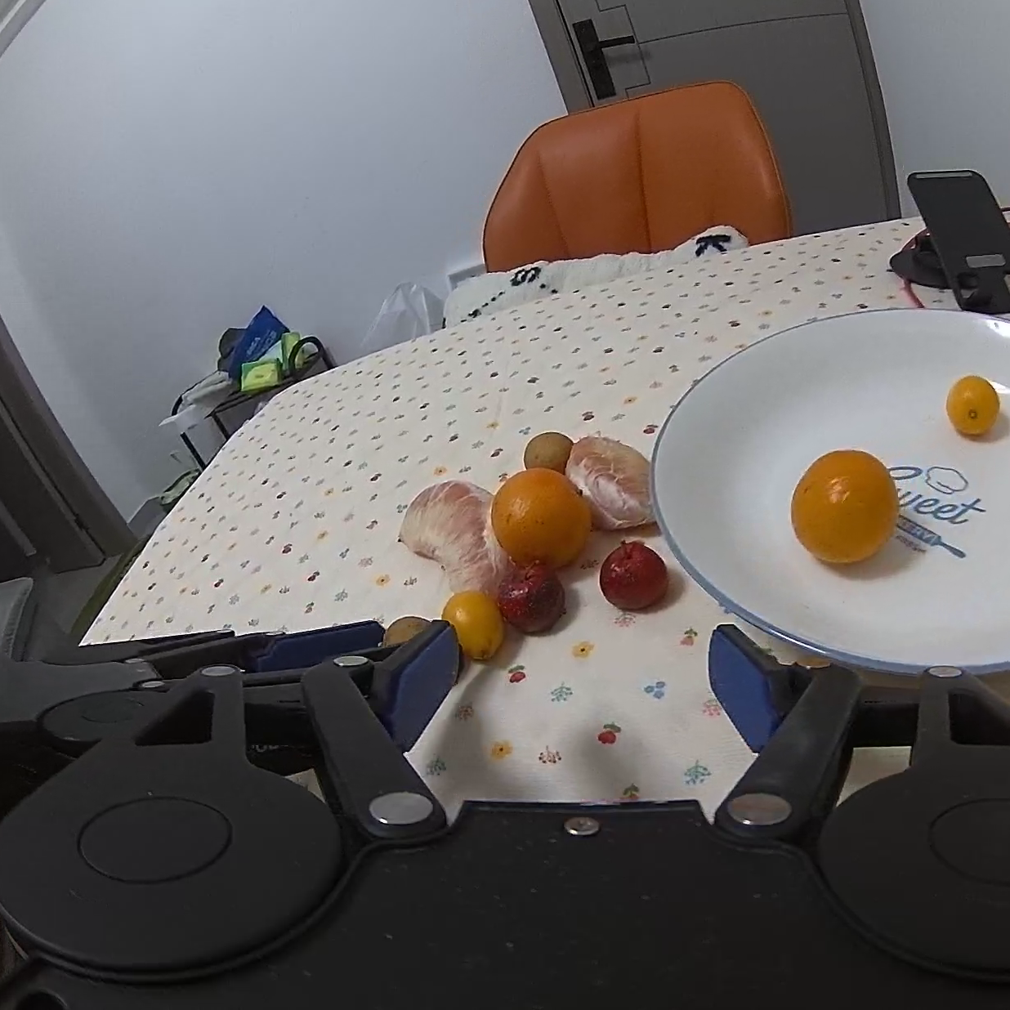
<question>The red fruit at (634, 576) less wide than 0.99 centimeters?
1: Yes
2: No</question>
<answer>2: No</answer>
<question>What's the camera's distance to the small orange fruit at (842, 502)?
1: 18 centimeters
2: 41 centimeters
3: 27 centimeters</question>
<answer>1: 18 centimeters</answer>
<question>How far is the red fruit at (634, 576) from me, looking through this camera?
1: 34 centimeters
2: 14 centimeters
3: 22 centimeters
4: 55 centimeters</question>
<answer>3: 22 centimeters</answer>
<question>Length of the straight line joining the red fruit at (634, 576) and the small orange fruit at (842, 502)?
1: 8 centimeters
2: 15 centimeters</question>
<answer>1: 8 centimeters</answer>
